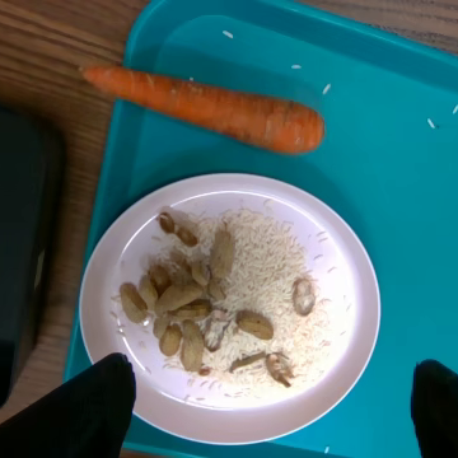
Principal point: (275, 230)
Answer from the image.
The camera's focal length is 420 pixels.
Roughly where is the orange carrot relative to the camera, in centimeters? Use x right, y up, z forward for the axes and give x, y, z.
(-0.2, 5.7, 22.0)
